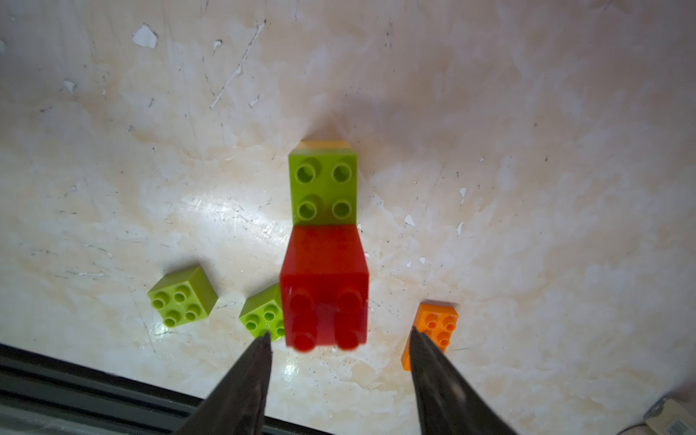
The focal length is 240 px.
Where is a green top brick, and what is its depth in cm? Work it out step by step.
Position in the image: (322, 162)
Edges: (290, 183), (356, 182)
Span in pixels = √((356 − 290)² + (183 − 182)²) = 66 px
Physical span ≈ 3.1 cm
Depth = focal length × physical span / span in pixels = 240 × 3.1 / 66 = 11.3 cm
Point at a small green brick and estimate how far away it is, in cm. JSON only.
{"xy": [182, 295], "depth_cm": 17.3}
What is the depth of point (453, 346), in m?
0.23
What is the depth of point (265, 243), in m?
0.19
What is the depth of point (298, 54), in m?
0.15
